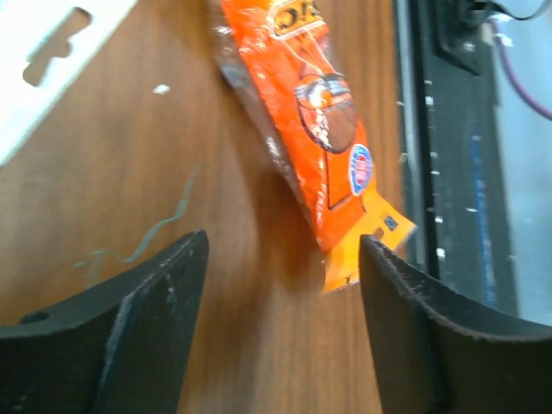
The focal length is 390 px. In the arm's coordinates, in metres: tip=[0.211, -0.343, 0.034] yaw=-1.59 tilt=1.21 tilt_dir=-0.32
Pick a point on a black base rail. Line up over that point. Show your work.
Black base rail: at (446, 136)
Spot straight below the gripper: (246, 247)
Gap right in the image ≈ 0.174 m
Gap up in the image ≈ 0.094 m
Image right, in the arm's axes = (cos(yaw), sin(yaw)) = (cos(-1.59), sin(-1.59)) = (-0.019, -1.000)
Image up, in the arm's axes = (-sin(yaw), cos(yaw)) = (1.000, -0.019)
Move = gap right * image right + gap up * image up = 0.174 * (-0.019, -1.000) + 0.094 * (1.000, -0.019) = (0.091, -0.176) m
Target = tip + move = (0.211, -0.343) + (0.091, -0.176) = (0.302, -0.519) m
Length of the move = sqrt(0.091^2 + (-0.176)^2) = 0.198 m
Lined up already (within 0.02 m)? 0.198 >= 0.02, so no
